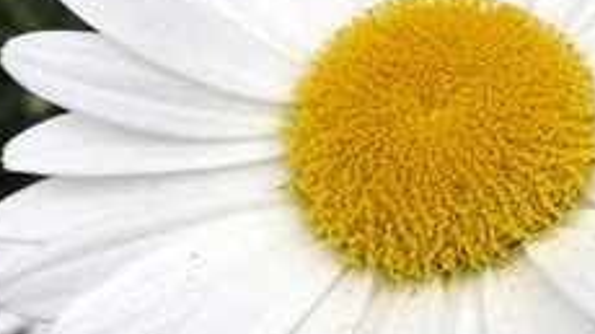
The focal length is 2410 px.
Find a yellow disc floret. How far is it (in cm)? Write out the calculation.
Pixel: (441, 133)
Edge pixels: (296, 195), (591, 73)
Size in the image = √((591 - 296)² + (195 - 73)²) = 319 px
True size ≈ 3.1 cm
Depth = focal length · true size / size in the image = 2410 · 3.1 / 319 = 23.4 cm
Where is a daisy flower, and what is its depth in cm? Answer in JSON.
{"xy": [441, 177], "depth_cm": 22.8}
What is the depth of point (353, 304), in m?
0.228
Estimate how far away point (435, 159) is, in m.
0.228
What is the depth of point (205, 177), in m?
0.236
